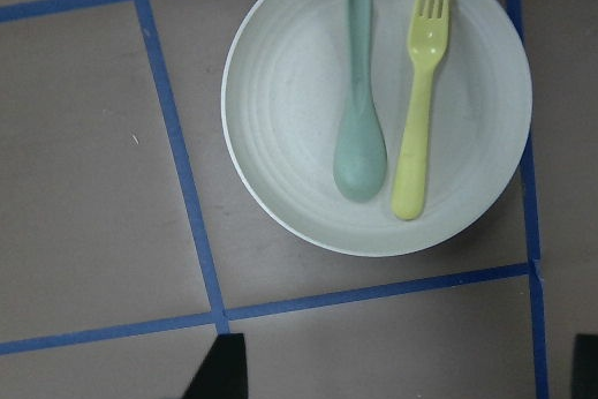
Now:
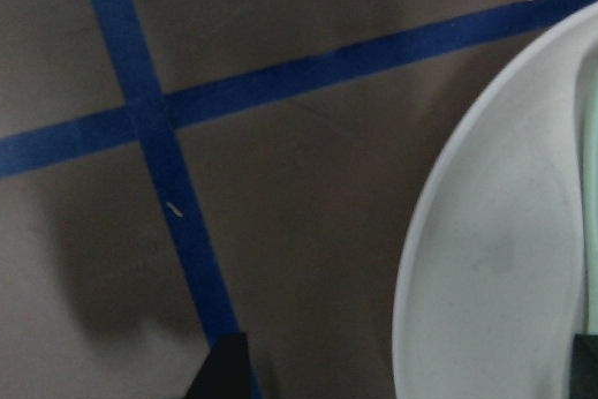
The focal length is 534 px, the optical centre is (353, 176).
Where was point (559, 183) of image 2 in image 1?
[333, 48]
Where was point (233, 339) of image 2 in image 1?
on the gripper
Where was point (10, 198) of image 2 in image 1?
[78, 17]
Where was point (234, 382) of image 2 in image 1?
on the gripper
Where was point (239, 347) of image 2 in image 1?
on the gripper
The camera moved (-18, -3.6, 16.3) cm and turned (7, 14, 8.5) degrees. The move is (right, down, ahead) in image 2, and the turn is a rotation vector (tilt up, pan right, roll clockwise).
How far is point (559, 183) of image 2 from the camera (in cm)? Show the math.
In image 1: (333, 48)
Lens distortion: small
Corrected for the turn = (333, 48) rotated by (-7, -14, -8.5) degrees = (186, 126)
Shift in x = 186 - 559 = -373 px
Pixels from centre = 186 - 353 = -167 px
Depth = (focal length * move right - pixels from centre * move ahead) / shift = (534 * (-18) - (-167) * 16.3) / (-373) = (-9612 - (-2722.1)) / (-373) = -6889.9 / (-373) = 18.5 cm
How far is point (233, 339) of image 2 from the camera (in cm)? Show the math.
In image 1: it moves with the camera, so can't triangulate
Estimated depth ≈ 14.2 cm
